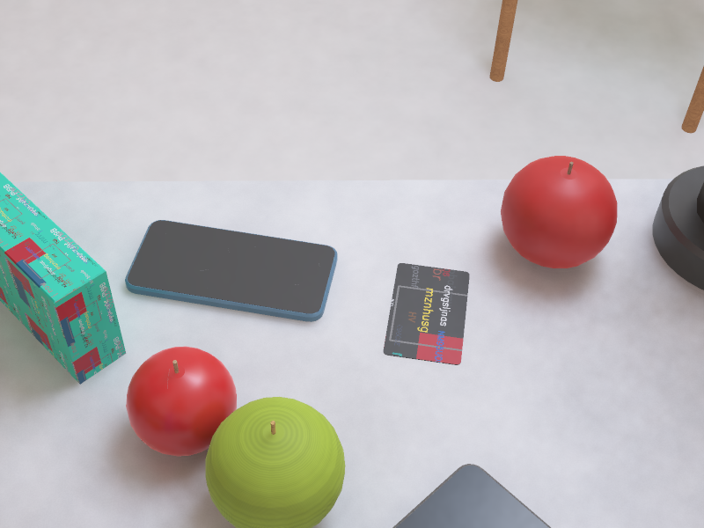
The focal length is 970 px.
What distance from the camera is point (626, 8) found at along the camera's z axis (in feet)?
6.897

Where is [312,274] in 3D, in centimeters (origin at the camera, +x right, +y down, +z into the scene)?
(-2.8, 0.7, 70.4)

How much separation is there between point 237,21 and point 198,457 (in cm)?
155.7

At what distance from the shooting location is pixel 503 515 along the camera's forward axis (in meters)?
0.581

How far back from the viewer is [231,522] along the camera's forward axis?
1.791 feet

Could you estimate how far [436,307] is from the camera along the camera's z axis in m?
0.696

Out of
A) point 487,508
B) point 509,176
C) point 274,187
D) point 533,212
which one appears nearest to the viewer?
point 487,508

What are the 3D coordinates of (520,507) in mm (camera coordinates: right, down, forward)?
(102, 147, 585)

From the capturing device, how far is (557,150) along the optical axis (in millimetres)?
1786

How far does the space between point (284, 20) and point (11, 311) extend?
146.2 centimetres

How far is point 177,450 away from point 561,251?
29.7cm

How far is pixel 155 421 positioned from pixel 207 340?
0.362ft

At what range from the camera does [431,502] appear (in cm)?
58.5

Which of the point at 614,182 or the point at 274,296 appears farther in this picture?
the point at 614,182

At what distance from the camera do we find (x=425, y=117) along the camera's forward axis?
1838 mm

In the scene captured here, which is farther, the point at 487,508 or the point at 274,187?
the point at 274,187

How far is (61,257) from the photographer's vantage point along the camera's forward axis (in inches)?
23.74

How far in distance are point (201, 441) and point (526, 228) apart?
271 millimetres

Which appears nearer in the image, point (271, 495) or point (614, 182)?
point (271, 495)

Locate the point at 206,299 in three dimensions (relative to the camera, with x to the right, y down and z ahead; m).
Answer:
(-0.103, 0.025, 0.687)

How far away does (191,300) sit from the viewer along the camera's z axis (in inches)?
27.15

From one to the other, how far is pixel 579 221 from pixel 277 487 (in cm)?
28.8

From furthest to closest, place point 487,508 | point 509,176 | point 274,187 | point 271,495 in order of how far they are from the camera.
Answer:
point 509,176, point 274,187, point 487,508, point 271,495
